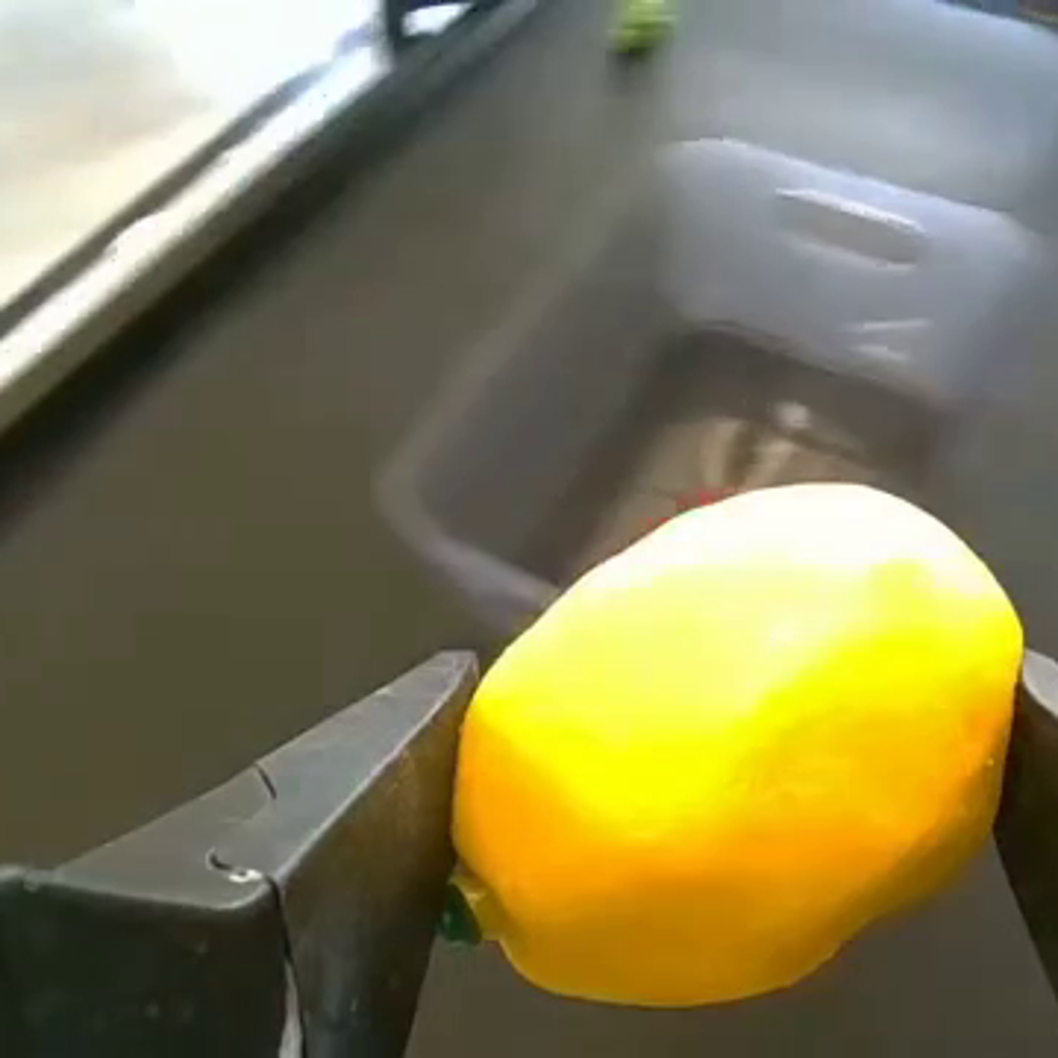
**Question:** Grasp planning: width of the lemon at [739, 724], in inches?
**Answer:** 1.7

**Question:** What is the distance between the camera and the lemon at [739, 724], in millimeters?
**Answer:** 85

